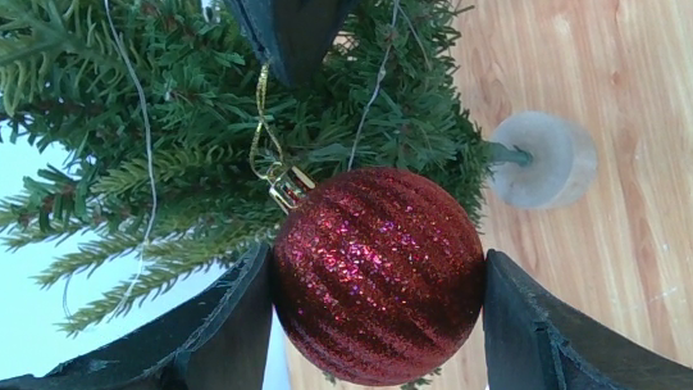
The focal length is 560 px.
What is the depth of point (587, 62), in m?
0.44
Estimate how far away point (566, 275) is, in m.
0.45
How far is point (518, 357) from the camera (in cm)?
10.7
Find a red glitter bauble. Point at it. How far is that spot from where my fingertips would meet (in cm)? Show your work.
Where the fingertips would meet: pixel (380, 262), depth: about 14.9 cm
Red glitter bauble: pixel (377, 246), depth: about 13.0 cm
Forward = object depth - fingertip depth = 13.0 - 14.9 = -1.9 cm
Right of the fingertips: about -0.1 cm
Down from the fingertips: about -0.6 cm
Straight-line distance = sqrt(forward^2 + right^2 + down^2) = sqrt((-1.9)^2 + (-0.1)^2 + (-0.6)^2) = 2.0 cm
